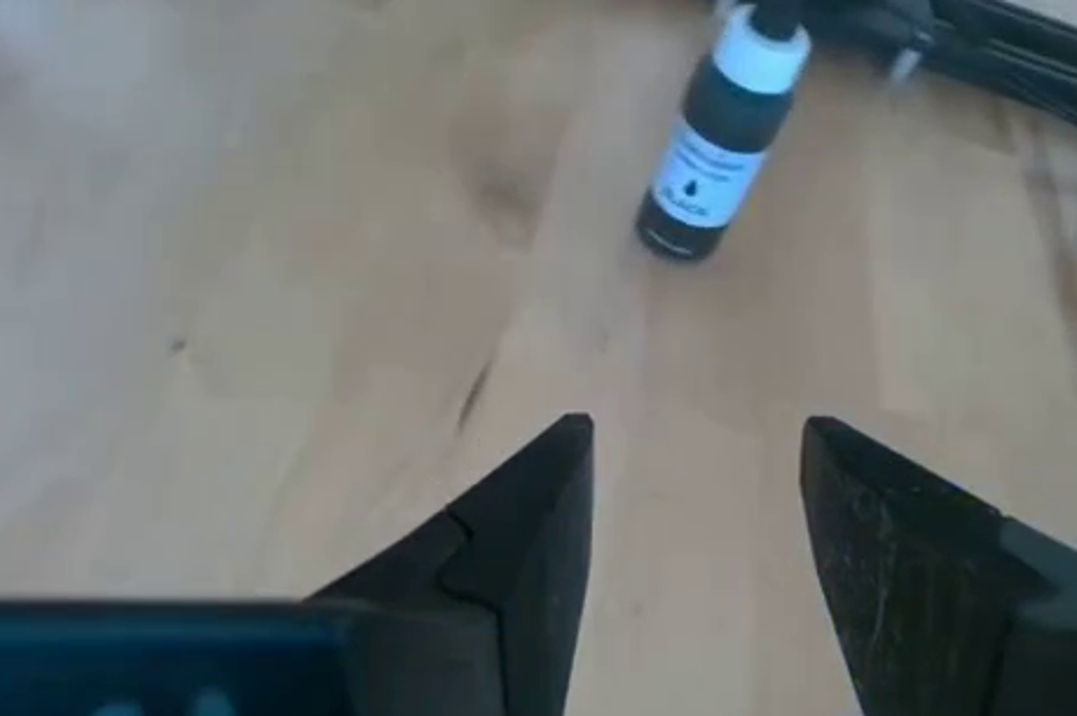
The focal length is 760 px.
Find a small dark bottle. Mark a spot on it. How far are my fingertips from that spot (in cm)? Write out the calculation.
Where the fingertips would meet: at (701, 475), depth ≈ 10.9 cm
Small dark bottle: at (736, 101), depth ≈ 24.1 cm
Ahead = object depth - fingertip depth = 24.1 - 10.9 = 13.2 cm
Right of the fingertips ≈ 2.4 cm
Down from the fingertips ≈ -9.6 cm
Distance = √(ahead² + right² + down²) = √(13.2² + 2.4² + (-9.6)²) = 16.5 cm
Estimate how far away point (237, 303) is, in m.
0.240
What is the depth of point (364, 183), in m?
0.283
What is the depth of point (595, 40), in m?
0.376
